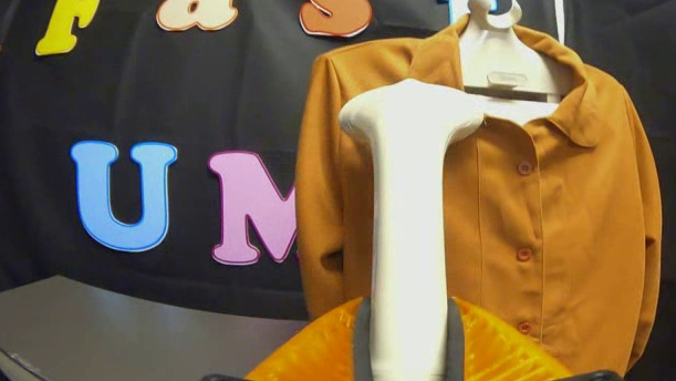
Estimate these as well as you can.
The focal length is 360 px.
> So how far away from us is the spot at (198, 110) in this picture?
Around 85 centimeters.
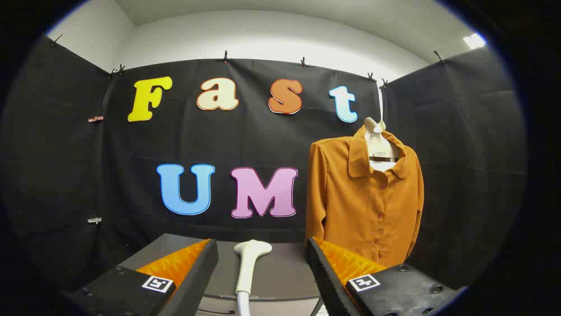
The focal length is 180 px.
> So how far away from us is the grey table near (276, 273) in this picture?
Around 39 centimeters.
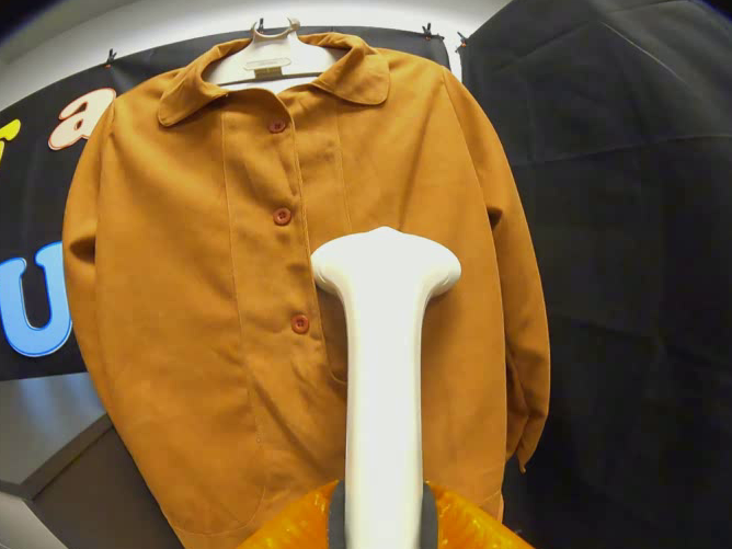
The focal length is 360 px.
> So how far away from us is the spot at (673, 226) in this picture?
Around 45 centimeters.
